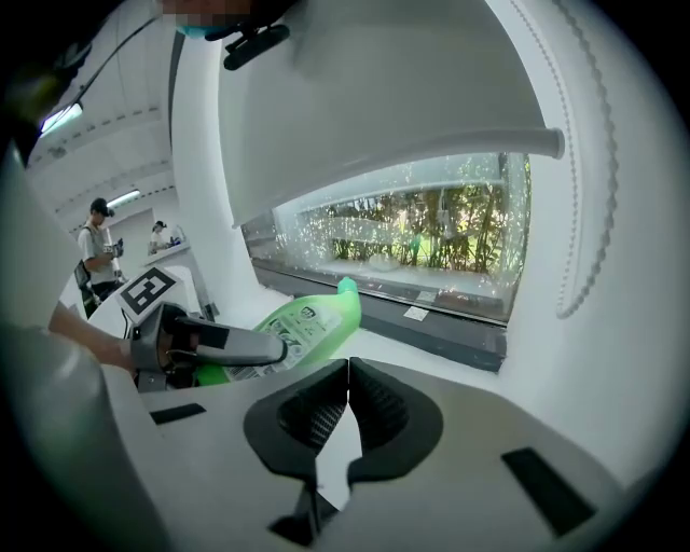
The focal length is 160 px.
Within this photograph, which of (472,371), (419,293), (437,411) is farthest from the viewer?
(419,293)

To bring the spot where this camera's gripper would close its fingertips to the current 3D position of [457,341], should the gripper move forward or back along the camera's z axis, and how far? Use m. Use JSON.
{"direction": "forward", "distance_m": 0.132}

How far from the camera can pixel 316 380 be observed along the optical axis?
0.073m

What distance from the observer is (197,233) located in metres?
0.488

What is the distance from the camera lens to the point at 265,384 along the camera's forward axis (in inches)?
2.57

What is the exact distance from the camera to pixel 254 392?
0.057 metres

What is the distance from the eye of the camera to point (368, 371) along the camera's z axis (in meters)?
0.081

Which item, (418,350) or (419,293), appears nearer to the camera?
(418,350)

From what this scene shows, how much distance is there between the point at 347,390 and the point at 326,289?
0.422m

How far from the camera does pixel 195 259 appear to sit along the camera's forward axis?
502 millimetres

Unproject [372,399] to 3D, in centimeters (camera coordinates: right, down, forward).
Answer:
(1.4, 6.5, 7.5)

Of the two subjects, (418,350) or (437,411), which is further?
(418,350)

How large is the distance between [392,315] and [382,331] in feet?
0.144

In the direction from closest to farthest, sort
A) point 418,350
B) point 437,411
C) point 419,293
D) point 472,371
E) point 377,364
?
point 437,411 < point 377,364 < point 472,371 < point 418,350 < point 419,293

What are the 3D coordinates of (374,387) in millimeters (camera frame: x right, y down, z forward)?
(15, 56, 74)

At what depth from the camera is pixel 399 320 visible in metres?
0.320

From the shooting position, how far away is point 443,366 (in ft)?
0.810

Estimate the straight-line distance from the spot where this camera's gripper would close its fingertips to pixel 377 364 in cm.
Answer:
3.2

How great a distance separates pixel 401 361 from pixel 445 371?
82 mm

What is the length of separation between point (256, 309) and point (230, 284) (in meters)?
0.185

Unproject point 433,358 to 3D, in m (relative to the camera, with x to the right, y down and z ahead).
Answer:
(0.165, 0.152, 0.267)

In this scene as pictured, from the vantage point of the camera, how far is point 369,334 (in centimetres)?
36.4

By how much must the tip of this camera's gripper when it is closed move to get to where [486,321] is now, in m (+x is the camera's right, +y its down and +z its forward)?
(0.276, 0.031, 0.143)

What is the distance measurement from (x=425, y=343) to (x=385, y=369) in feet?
0.814

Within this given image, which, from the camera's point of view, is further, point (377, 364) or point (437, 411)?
point (377, 364)

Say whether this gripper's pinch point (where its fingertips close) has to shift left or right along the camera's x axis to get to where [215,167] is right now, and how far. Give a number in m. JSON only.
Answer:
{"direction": "left", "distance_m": 0.502}

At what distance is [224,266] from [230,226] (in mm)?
165
